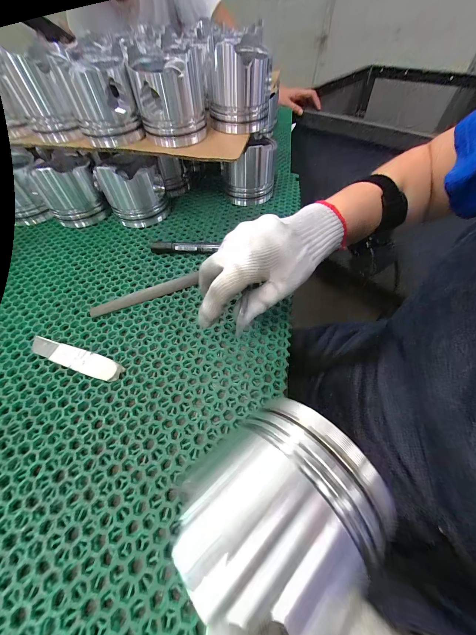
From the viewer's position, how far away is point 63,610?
0.148m

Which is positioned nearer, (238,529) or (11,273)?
(238,529)

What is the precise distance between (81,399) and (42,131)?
395 mm

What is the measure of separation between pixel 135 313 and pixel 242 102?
32.8cm

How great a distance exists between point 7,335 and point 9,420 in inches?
4.15

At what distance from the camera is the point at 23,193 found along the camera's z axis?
37.1 centimetres

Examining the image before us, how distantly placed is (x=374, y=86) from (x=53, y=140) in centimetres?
140.6

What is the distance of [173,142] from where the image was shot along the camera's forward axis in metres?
0.335

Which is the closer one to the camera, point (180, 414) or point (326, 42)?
point (180, 414)

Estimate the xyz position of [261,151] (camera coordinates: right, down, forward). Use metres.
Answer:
(0.035, -0.254, 0.358)

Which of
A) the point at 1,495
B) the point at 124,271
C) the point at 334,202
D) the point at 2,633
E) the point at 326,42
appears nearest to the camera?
the point at 2,633

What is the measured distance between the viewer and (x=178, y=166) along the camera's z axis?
0.416 meters

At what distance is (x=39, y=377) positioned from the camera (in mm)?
238

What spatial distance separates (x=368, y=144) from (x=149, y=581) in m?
1.073

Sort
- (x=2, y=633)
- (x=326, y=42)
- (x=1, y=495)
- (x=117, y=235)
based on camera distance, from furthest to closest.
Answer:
(x=326, y=42), (x=117, y=235), (x=1, y=495), (x=2, y=633)

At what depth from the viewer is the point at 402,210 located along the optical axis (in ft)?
0.846

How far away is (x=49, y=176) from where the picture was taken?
1.078 ft

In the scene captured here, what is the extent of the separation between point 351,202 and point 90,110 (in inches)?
13.84

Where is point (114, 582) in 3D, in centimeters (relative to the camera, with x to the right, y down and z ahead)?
(-8.2, 17.5, 15.5)

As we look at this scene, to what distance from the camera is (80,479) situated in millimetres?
188

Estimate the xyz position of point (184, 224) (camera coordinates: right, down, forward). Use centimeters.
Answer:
(-8.9, -15.3, 38.7)

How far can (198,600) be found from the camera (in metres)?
0.086

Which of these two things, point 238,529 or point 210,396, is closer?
point 238,529
